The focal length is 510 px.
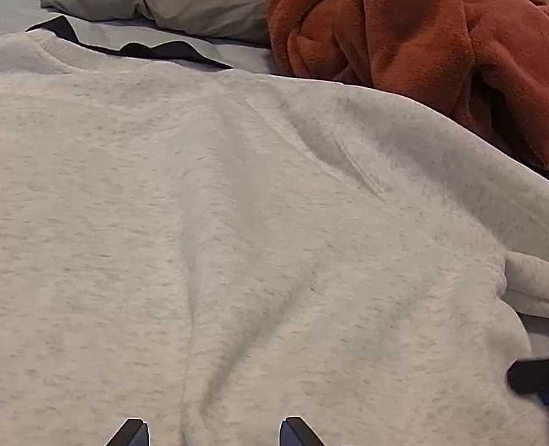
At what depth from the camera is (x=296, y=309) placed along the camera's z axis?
0.820ft

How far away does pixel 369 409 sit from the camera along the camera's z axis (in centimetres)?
20.8

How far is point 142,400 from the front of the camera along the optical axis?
0.18 m

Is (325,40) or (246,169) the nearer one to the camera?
(246,169)

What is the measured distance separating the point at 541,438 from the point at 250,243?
0.624ft

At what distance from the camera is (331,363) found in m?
0.23

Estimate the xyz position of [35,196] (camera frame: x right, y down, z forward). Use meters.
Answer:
(-0.130, -0.018, 0.257)

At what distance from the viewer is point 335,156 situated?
377 millimetres

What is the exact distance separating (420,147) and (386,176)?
40 mm

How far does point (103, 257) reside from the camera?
239mm

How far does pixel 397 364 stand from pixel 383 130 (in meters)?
0.21

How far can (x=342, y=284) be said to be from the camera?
0.881ft

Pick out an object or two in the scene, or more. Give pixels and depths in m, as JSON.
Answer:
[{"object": "light grey sweatshirt", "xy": [78, 236], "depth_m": 0.244}, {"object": "rust-coloured blanket", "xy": [418, 14], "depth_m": 0.402}]

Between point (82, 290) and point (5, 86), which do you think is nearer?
point (82, 290)

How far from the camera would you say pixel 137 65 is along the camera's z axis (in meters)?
0.41

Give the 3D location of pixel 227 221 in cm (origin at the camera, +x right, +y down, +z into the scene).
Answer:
(-2.7, -0.1, 29.5)

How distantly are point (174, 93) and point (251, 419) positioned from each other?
0.28 meters

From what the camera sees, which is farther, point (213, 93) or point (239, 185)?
point (213, 93)
